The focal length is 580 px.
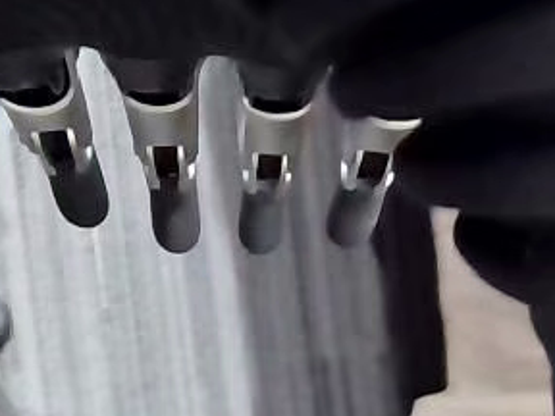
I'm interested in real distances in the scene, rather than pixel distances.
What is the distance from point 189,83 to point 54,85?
0.035 metres

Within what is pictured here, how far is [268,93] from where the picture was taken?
14.0cm

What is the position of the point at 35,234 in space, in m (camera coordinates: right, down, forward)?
(-0.216, 0.025, 0.533)

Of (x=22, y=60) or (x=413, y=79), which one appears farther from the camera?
(x=22, y=60)

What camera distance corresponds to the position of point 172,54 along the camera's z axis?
0.296 ft

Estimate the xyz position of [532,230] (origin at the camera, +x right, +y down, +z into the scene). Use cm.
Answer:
(2.8, 0.3, 6.5)

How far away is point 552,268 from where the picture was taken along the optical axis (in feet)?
0.205

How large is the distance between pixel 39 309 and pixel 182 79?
1.426 feet

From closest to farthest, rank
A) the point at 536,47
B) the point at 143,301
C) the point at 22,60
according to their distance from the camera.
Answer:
the point at 536,47
the point at 22,60
the point at 143,301

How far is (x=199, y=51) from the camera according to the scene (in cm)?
8.9

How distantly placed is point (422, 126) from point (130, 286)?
510mm

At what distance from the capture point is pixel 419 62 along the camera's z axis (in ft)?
0.201

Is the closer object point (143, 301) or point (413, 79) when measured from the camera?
point (413, 79)

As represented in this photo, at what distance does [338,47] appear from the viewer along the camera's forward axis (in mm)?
69

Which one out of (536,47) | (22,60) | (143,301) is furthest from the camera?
(143,301)

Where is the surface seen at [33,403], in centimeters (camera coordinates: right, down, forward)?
(-21.3, 17.0, 49.1)

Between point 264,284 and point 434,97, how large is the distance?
21.57 inches

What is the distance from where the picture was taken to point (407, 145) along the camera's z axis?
0.257 ft

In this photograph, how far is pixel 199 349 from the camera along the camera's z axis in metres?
0.558

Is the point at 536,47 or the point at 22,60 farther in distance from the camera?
the point at 22,60

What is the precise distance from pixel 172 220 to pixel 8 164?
1.363ft

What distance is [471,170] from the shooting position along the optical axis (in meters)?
0.064

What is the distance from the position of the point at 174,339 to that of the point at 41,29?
492 millimetres
